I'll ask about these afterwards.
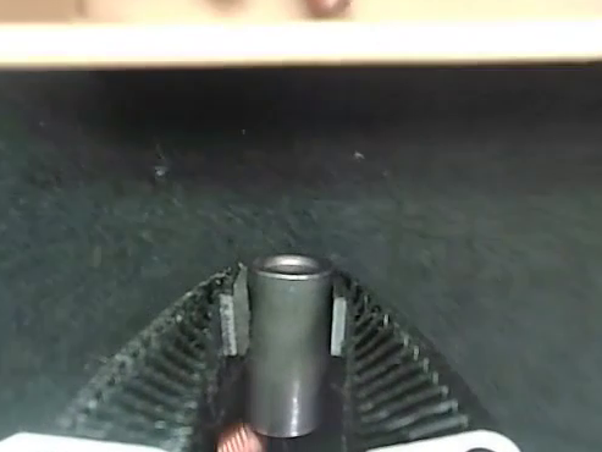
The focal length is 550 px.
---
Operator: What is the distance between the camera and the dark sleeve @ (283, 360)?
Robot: The range from the camera to the dark sleeve @ (283, 360) is 0.126 m.
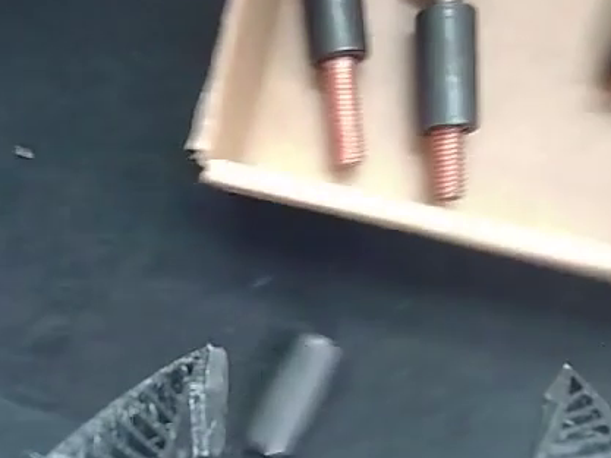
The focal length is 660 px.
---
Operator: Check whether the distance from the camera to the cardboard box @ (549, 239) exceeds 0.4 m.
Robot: Nope.
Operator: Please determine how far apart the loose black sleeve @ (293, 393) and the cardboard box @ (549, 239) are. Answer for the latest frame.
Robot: As the crow flies, the loose black sleeve @ (293, 393) to the cardboard box @ (549, 239) is 0.085 m.
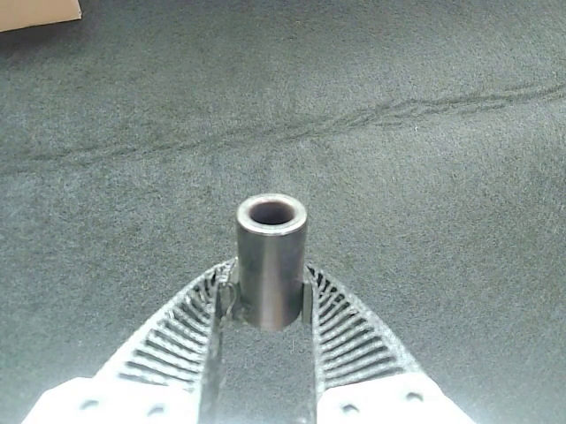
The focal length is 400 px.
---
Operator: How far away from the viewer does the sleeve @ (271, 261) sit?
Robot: From where the picture was taken, the sleeve @ (271, 261) is about 0.103 m away.
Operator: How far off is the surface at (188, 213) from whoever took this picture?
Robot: In camera coordinates, the surface at (188, 213) has a depth of 0.221 m.
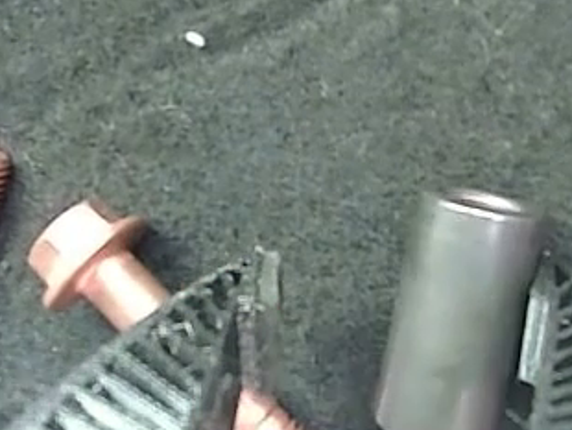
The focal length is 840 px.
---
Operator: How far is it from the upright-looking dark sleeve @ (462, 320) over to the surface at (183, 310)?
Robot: A string stretched from the upright-looking dark sleeve @ (462, 320) to the surface at (183, 310) would measure 0.039 m.
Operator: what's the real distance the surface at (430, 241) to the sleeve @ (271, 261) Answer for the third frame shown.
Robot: As the crow flies, the surface at (430, 241) to the sleeve @ (271, 261) is 0.155 m.
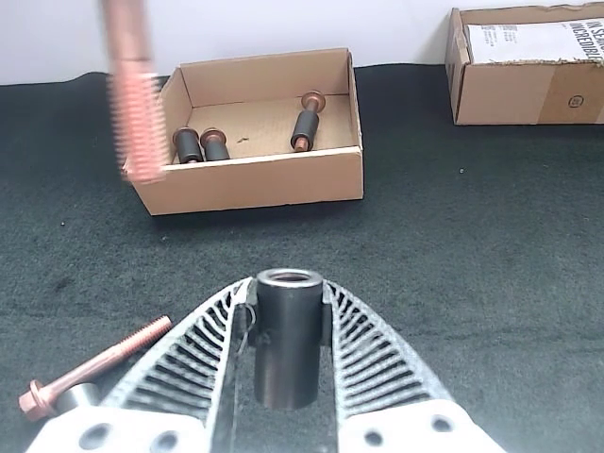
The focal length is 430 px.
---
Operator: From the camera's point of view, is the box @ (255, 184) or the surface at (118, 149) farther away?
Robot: Of the surface at (118, 149) and the box @ (255, 184), the one with the larger depth is the surface at (118, 149).
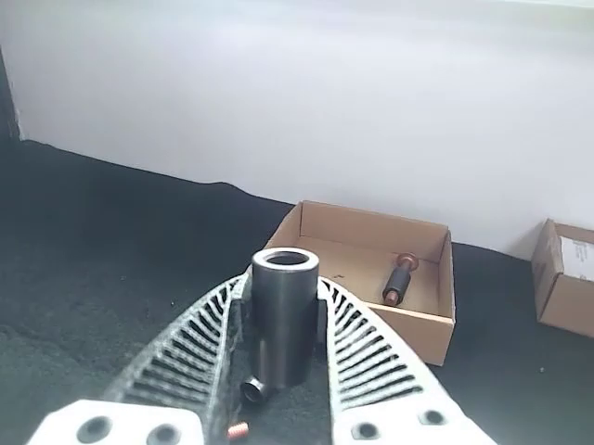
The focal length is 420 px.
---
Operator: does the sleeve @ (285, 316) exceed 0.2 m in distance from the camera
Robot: Nope.
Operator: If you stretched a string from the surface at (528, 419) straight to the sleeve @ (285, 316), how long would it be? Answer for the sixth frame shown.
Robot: The 3D distance between the surface at (528, 419) and the sleeve @ (285, 316) comes to 0.239 m.
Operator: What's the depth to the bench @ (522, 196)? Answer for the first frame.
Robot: Seen from the camera, the bench @ (522, 196) lies at a depth of 0.139 m.
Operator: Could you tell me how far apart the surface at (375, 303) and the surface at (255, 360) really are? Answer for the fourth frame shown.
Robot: The Euclidean distance from the surface at (375, 303) to the surface at (255, 360) measures 0.026 m.
